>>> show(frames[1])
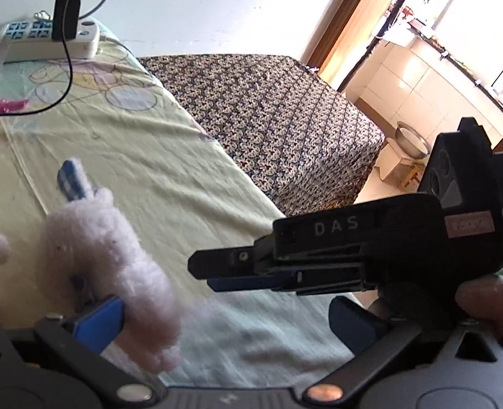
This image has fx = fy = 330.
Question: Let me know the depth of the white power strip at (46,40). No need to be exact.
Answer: approx. 0.34 metres

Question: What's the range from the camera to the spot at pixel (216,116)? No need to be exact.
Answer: approx. 0.65 metres

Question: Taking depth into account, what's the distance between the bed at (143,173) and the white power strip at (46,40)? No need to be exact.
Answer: approx. 0.27 metres

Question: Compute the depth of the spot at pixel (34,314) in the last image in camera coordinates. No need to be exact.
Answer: approx. 0.18 metres

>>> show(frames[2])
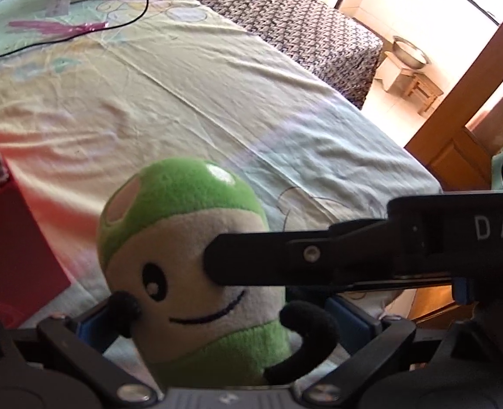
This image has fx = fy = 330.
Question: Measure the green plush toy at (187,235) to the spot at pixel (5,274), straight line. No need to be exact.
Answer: approx. 0.11 metres

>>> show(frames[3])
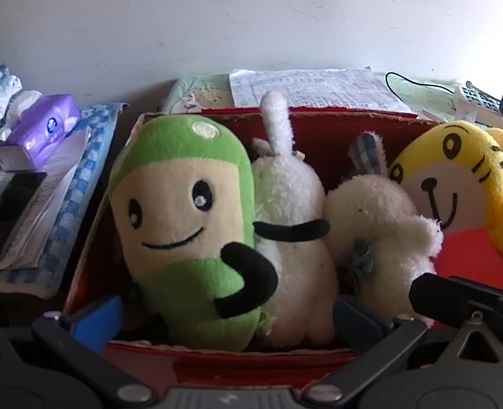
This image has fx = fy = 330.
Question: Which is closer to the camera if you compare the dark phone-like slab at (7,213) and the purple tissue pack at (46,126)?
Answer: the dark phone-like slab

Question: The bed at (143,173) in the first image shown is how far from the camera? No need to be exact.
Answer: approx. 0.30 metres

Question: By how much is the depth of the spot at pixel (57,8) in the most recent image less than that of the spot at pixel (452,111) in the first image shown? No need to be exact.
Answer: 1.44 metres

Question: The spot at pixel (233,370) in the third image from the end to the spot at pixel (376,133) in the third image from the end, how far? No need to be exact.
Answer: approx. 0.92 metres

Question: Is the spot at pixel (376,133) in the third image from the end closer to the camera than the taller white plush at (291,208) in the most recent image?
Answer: no

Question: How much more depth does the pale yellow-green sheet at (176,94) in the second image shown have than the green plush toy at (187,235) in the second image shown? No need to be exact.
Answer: approx. 0.23 metres

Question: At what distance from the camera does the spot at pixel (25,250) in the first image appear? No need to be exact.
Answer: approx. 0.21 metres

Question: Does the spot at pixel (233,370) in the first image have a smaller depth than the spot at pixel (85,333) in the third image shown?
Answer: no

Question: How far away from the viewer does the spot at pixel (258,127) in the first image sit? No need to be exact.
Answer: approx. 0.69 metres

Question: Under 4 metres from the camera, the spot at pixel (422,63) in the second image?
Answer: yes

